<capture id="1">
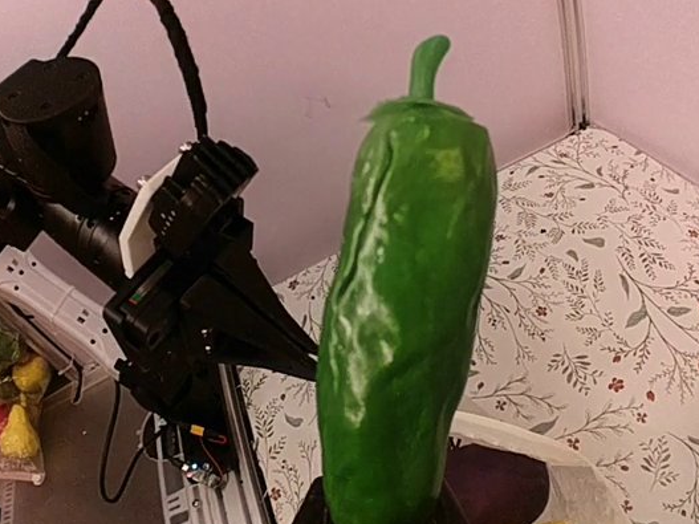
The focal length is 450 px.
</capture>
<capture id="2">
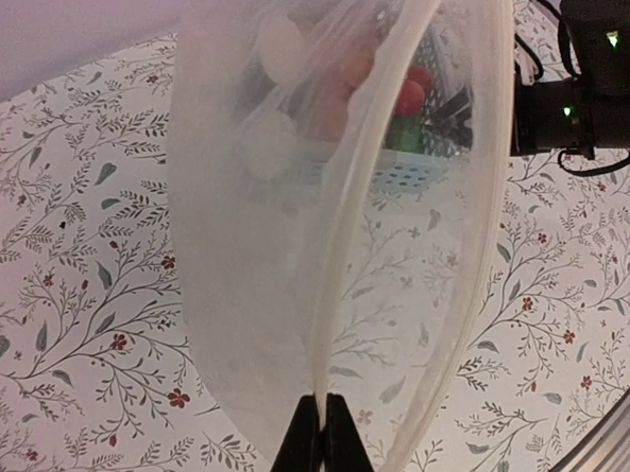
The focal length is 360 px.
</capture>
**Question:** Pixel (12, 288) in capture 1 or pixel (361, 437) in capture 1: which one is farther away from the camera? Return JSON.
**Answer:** {"value": "pixel (12, 288) in capture 1"}

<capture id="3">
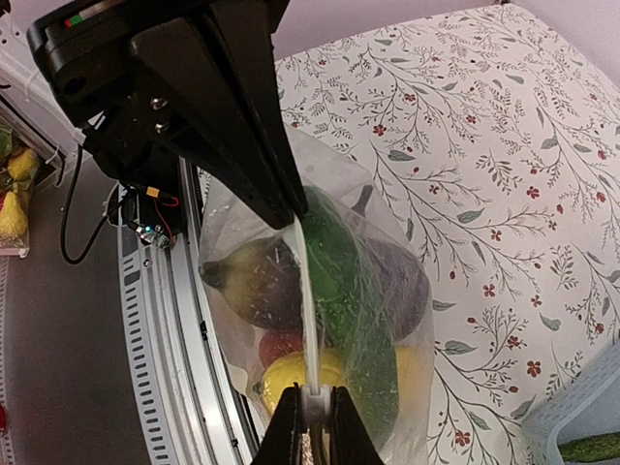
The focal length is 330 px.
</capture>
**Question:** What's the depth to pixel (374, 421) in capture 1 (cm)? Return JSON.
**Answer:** {"value_cm": 6.7}

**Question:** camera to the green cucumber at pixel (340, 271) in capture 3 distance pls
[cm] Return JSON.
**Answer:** {"value_cm": 12.6}

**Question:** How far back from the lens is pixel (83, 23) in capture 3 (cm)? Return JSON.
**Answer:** {"value_cm": 6.8}

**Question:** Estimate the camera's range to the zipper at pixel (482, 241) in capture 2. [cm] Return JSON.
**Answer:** {"value_cm": 35.0}

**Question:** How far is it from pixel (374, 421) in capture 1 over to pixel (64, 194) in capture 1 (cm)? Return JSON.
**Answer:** {"value_cm": 21.8}

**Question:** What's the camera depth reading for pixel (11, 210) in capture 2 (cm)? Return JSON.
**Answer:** {"value_cm": 32.2}

